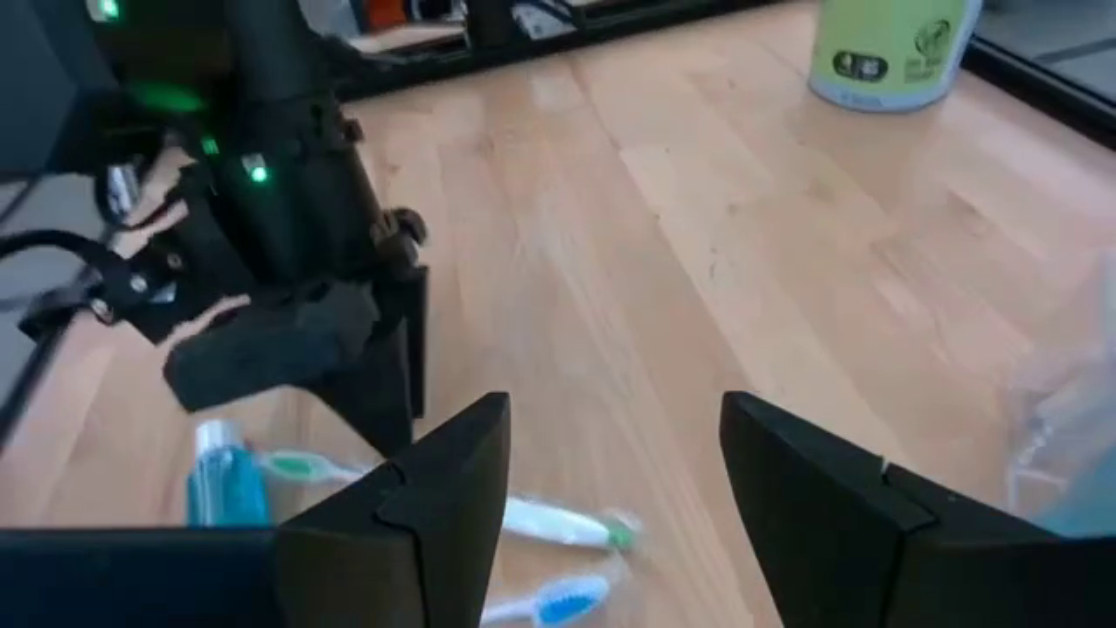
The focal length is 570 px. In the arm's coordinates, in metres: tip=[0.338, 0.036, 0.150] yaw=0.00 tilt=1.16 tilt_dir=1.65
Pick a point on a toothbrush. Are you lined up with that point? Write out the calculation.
Toothbrush: pixel (567, 599)
Going straight down, the gripper lands: below the picture
Error right in the picture ≈ -0.034 m
Error up in the picture ≈ 0.016 m
Picture right, in the arm's axes = (cos(yaw), sin(yaw)) = (cos(0.00), sin(0.00)) = (1.000, 0.000)
Picture up, in the arm's axes = (-sin(yaw), cos(yaw)) = (0.000, 1.000)
Move = error right × picture right + error up × picture up = -0.034 × (1.000, 0.000) + 0.016 × (0.000, 1.000) = (-0.034, 0.016) m
New position = tip + move = (0.338, 0.036) + (-0.034, 0.016) = (0.304, 0.052) m
Length of the move = √((-0.034)² + 0.016²) = 0.038 m
Lined up (within 0.02 m)? 0.038 ≥ 0.02, so no
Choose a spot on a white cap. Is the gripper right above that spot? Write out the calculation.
White cap: pixel (218, 433)
Going straight down, the gripper lands: below the picture
Error right in the picture ≈ -0.210 m
Error up in the picture ≈ 0.097 m
Picture right, in the arm's axes = (cos(yaw), sin(yaw)) = (cos(0.00), sin(0.00)) = (1.000, 0.000)
Picture up, in the arm's axes = (-sin(yaw), cos(yaw)) = (0.000, 1.000)
Move = error right × picture right + error up × picture up = -0.210 × (1.000, 0.000) + 0.097 × (0.000, 1.000) = (-0.210, 0.097) m
New position = tip + move = (0.338, 0.036) + (-0.210, 0.097) = (0.128, 0.133) m
Length of the move = √((-0.210)² + 0.097²) = 0.231 m
Lined up (within 0.02 m)? 0.231 ≥ 0.02, so no
